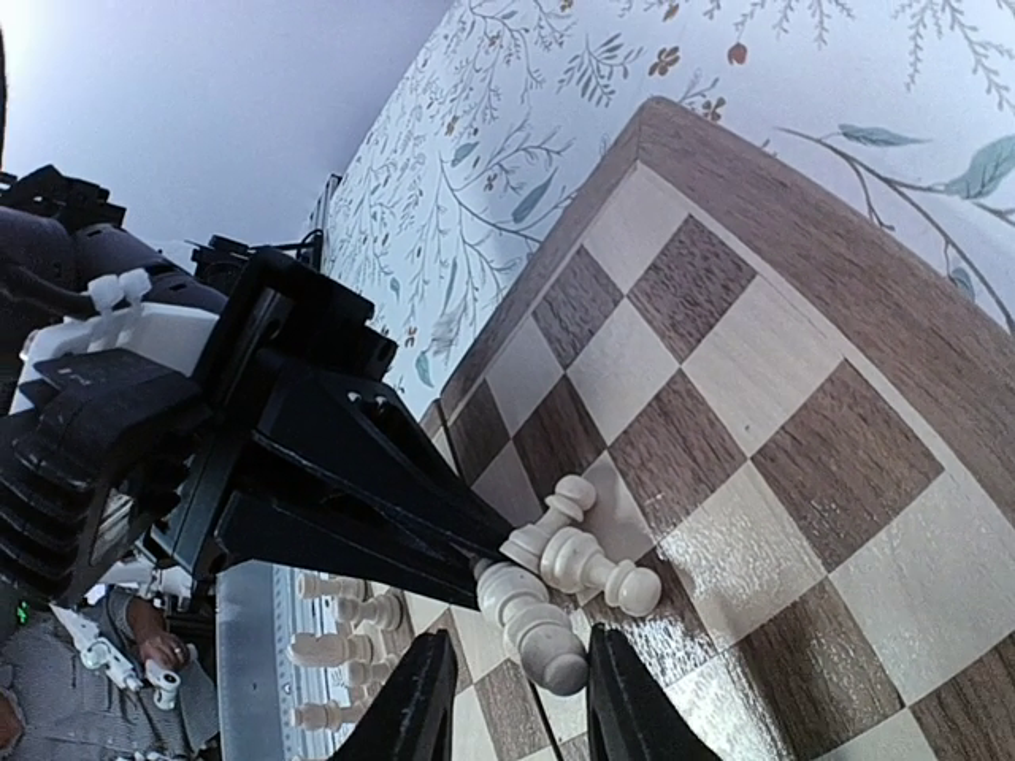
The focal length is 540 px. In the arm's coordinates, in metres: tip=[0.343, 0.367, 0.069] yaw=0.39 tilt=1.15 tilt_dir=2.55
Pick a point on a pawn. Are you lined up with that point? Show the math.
Pawn: at (576, 563)
Where the gripper would land if it went straight down: (527, 651)
Gap right in the picture ≈ -0.009 m (measured in the arm's xy plane; from this camera angle, the point appears right of the landing spot)
Gap up in the picture ≈ 0.019 m
Picture right, in the arm's axes = (cos(yaw), sin(yaw)) = (cos(0.39), sin(0.39)) = (0.925, 0.380)
Picture up, in the arm's axes = (-sin(yaw), cos(yaw)) = (-0.380, 0.925)
Move = gap right × picture right + gap up × picture up = -0.009 × (0.925, 0.380) + 0.019 × (-0.380, 0.925) = (-0.016, 0.014) m
New position = tip + move = (0.343, 0.367) + (-0.016, 0.014) = (0.327, 0.381) m
Distance to move = √((-0.016)² + 0.014²) = 0.021 m
Lined up (within 0.02 m)? 0.021 ≥ 0.02, so no
